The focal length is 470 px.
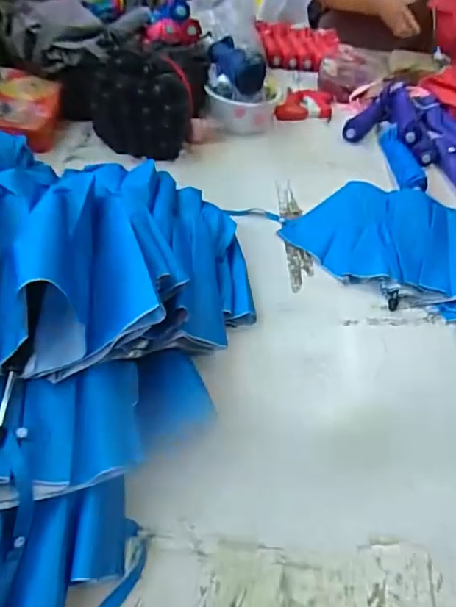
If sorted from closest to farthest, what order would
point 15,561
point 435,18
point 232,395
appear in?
point 15,561, point 232,395, point 435,18

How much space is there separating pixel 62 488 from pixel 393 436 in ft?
1.32

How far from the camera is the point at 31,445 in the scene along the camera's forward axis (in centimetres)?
47.1

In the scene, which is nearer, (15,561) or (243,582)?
(15,561)

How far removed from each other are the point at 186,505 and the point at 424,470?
29.4 centimetres

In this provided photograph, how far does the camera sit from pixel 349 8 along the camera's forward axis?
1.56m

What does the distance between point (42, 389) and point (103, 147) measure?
67.6cm

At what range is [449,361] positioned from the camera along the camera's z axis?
28.14 inches

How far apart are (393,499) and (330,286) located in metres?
0.35

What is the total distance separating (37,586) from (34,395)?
0.592 ft

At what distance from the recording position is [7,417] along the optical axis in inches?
18.76

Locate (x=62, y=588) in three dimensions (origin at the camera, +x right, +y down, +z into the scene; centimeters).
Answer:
(-15.4, 26.6, 43.9)

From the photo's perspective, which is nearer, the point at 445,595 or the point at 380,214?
the point at 445,595

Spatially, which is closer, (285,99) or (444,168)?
(444,168)

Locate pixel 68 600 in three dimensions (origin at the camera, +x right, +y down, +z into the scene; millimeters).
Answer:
(-152, 283, 449)

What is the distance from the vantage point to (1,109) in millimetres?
973

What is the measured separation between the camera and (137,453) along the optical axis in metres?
0.52

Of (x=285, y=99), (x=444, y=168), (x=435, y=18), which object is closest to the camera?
(x=444, y=168)

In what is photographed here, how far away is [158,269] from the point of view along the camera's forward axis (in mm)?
587

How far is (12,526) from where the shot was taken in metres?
0.44

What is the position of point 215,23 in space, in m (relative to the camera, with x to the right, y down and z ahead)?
(-0.032, -0.747, 1.254)

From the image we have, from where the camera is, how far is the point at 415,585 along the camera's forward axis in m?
0.51

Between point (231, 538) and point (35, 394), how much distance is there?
0.871 feet
